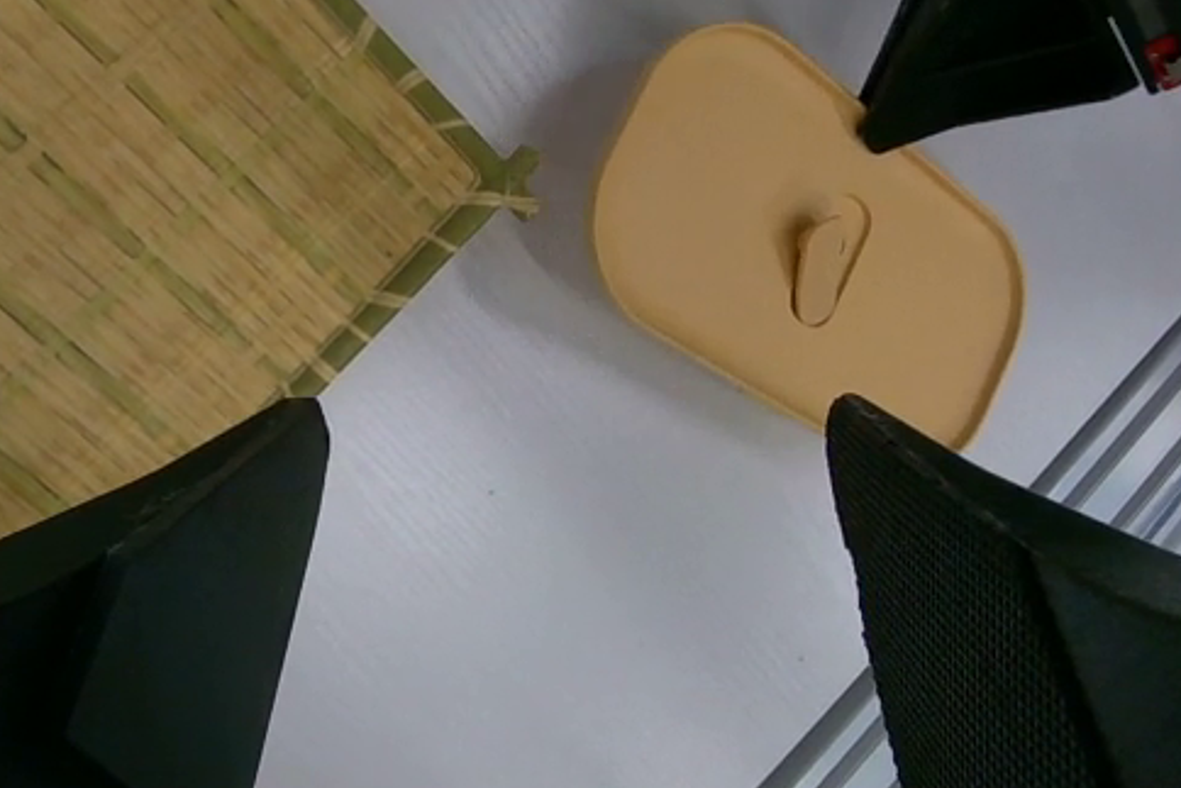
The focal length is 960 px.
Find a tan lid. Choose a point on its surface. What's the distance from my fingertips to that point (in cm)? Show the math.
Where the fingertips would meet: at (567, 422), depth: about 14.9 cm
Tan lid: at (818, 267), depth: about 30.7 cm
Ahead = object depth - fingertip depth = 30.7 - 14.9 = 15.8 cm
Right of the fingertips: about 8.2 cm
Down from the fingertips: about -2.9 cm
Total distance = sqrt(ahead^2 + right^2 + down^2) = sqrt(15.8^2 + 8.2^2 + (-2.9)^2) = 18.0 cm
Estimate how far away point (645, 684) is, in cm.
35.5
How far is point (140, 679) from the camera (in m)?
0.090
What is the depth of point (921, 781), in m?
0.109
